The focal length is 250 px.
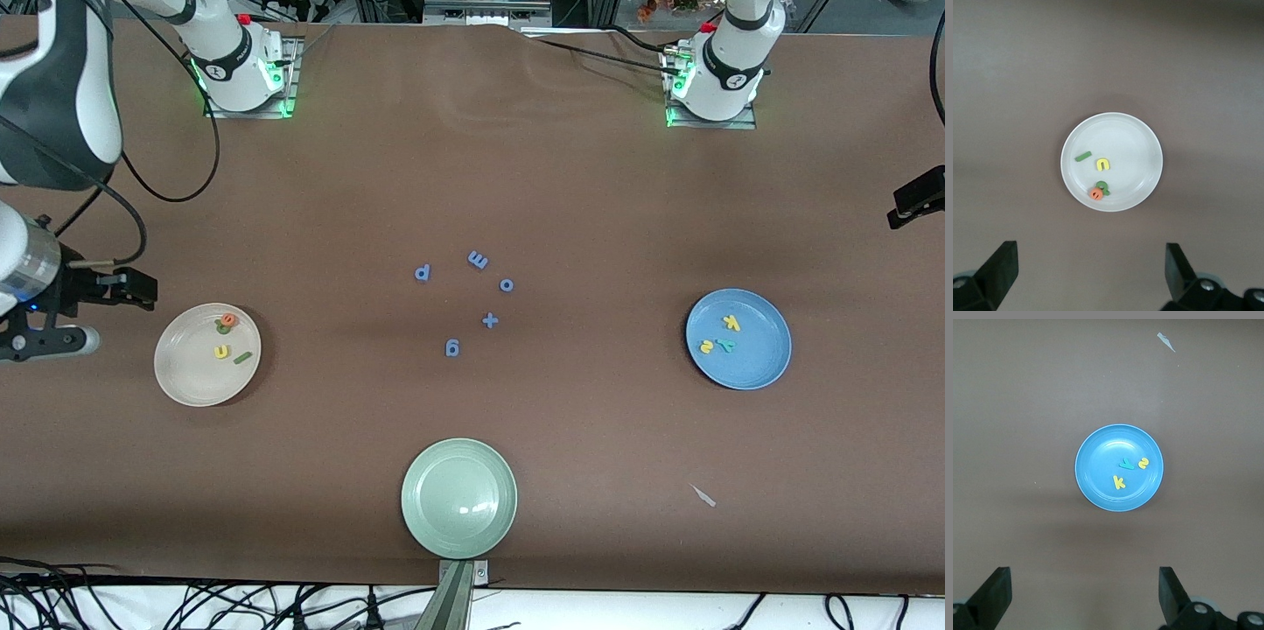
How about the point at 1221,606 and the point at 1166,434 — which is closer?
the point at 1166,434

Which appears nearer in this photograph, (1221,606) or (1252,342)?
(1252,342)

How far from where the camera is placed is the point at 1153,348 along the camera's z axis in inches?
21.94

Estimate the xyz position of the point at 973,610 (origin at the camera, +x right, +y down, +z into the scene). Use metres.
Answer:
(-0.061, 0.061, 0.109)

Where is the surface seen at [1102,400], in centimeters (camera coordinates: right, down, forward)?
(-1.4, -16.6, 56.7)

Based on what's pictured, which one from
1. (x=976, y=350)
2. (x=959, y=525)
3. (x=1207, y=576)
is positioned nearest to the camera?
(x=976, y=350)

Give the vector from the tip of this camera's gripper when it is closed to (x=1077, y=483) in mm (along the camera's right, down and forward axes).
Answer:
(-58, -43, 428)

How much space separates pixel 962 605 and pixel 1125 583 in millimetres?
567

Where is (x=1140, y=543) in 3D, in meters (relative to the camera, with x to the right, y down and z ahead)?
(0.078, 0.168, 0.612)

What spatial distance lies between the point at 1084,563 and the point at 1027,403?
1.317 feet

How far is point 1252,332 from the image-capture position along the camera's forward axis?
56.1cm

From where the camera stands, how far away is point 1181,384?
0.569 m

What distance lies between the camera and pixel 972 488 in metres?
0.581

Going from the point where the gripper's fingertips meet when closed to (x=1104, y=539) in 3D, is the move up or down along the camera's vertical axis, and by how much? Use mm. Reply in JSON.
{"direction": "down", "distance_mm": 92}

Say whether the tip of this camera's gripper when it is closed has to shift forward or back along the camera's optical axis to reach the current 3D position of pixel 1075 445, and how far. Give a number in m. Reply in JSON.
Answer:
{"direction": "forward", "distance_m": 0.414}

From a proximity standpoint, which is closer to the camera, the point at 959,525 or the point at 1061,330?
the point at 1061,330

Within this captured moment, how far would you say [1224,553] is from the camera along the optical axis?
62.4 centimetres

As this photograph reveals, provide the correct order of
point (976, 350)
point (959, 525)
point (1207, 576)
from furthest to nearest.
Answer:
point (1207, 576) → point (959, 525) → point (976, 350)

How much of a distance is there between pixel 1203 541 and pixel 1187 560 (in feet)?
0.205

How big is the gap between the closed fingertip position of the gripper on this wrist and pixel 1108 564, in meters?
0.480

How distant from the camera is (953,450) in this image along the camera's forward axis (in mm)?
568

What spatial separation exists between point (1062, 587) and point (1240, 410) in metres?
0.599

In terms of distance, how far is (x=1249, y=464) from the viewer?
23.54 inches

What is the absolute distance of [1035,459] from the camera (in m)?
0.578

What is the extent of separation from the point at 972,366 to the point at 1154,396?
41.1cm

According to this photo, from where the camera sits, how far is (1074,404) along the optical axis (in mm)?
566

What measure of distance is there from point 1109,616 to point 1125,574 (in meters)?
0.122
